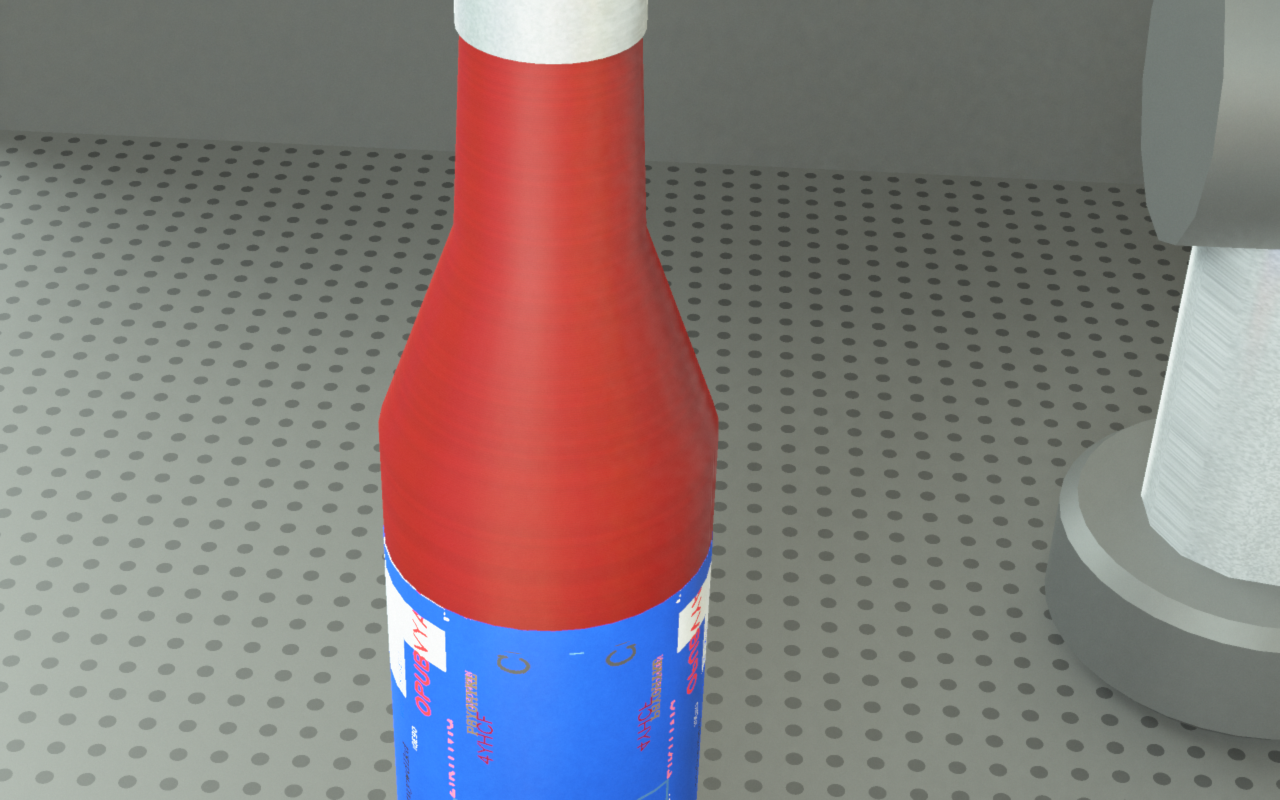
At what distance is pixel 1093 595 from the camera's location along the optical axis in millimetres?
509

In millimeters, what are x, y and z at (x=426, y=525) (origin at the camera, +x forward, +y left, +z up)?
(354, 36, -21)

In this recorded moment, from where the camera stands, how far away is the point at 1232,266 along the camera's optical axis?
46.5 centimetres

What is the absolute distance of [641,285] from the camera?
0.342 metres

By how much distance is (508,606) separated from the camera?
1.163 ft

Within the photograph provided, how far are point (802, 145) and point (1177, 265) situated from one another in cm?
13.6

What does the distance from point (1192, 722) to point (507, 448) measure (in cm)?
23.5

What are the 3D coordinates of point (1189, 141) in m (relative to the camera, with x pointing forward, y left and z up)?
(0.444, -0.117, 0.055)

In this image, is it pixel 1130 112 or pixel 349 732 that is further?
pixel 1130 112

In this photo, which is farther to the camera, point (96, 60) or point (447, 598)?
point (96, 60)

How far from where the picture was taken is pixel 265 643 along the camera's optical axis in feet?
1.719

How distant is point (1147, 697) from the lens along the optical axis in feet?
1.663

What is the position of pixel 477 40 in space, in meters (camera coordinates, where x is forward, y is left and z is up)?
(0.316, 0.025, 0.054)

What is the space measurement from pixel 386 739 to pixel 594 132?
0.723 ft

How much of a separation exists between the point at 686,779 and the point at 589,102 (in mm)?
145

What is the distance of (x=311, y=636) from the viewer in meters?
0.527

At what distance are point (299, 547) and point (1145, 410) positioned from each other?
25.2 cm

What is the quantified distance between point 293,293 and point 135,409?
75 millimetres

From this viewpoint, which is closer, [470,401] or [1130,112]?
[470,401]

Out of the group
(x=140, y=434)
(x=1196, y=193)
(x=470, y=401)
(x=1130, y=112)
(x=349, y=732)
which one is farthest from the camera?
(x=1130, y=112)

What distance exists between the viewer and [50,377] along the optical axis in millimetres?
618

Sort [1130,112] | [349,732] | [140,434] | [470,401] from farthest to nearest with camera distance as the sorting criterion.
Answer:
[1130,112]
[140,434]
[349,732]
[470,401]

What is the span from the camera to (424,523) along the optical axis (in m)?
0.354
